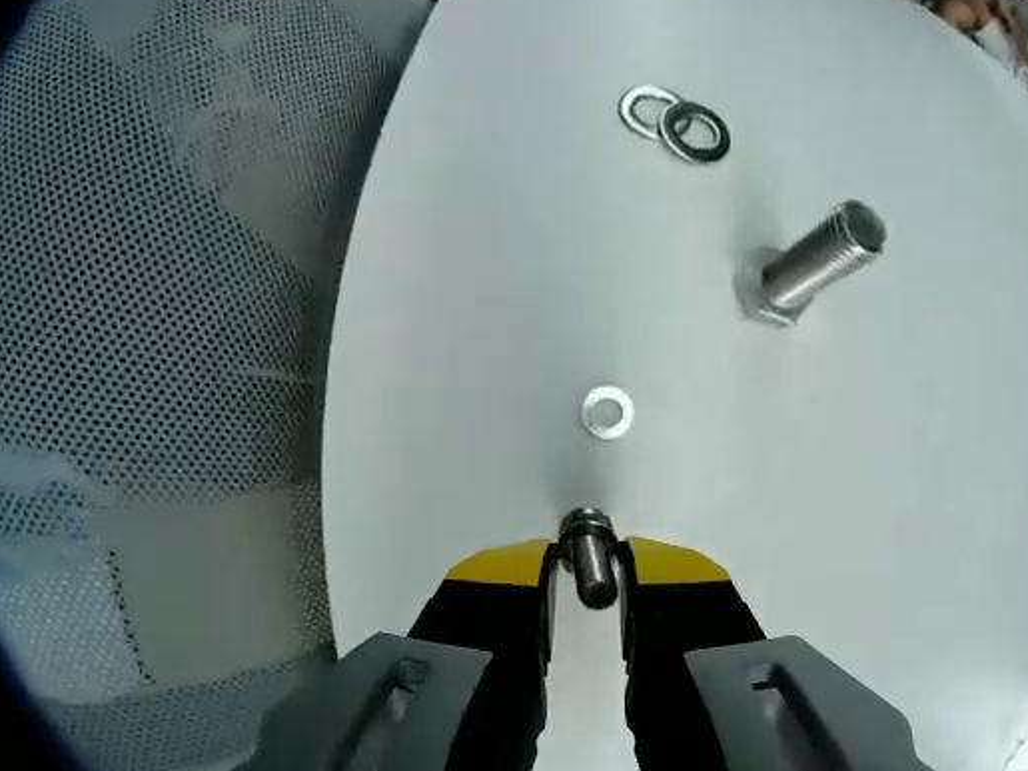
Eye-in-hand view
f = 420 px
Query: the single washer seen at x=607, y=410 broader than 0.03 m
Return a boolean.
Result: false
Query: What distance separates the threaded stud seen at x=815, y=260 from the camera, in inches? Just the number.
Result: 4.7
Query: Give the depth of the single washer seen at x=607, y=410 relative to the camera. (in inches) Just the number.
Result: 6.3
